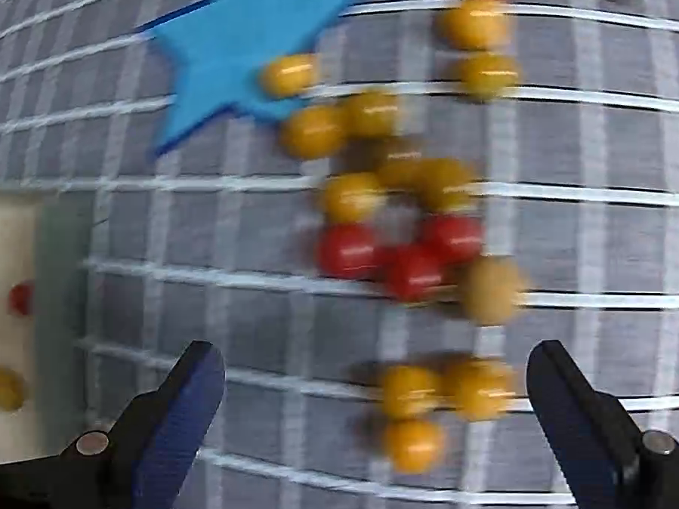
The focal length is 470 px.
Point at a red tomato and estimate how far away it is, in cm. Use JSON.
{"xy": [345, 247], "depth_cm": 17.5}
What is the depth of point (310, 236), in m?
0.20
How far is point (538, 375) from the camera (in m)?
0.10
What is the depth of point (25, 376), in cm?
21.5
